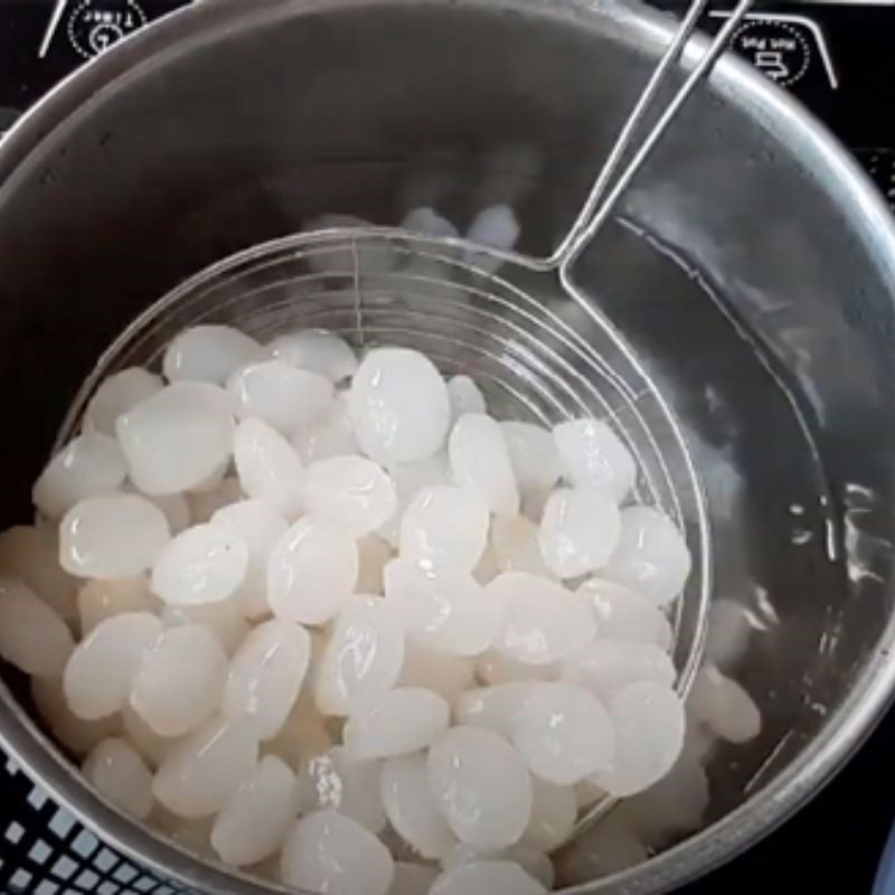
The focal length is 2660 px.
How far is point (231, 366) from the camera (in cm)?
70.9
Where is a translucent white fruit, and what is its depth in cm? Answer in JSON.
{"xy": [480, 787], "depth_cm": 63.4}
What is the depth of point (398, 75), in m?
0.68
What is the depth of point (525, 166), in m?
0.71
